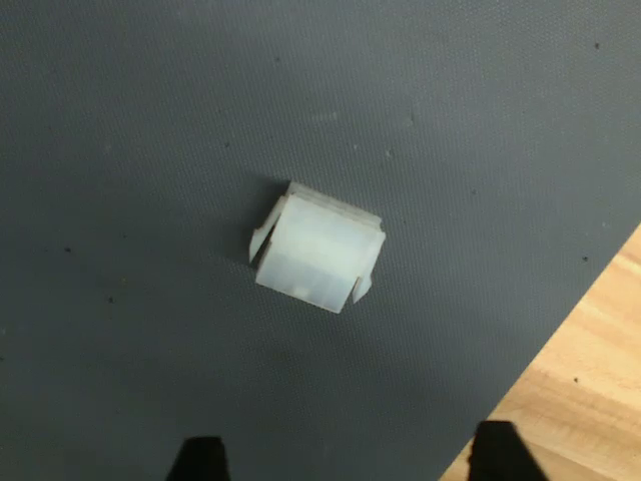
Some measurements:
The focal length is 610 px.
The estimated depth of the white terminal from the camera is one hundred forty-three millimetres.
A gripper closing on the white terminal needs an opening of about twenty-eight millimetres.
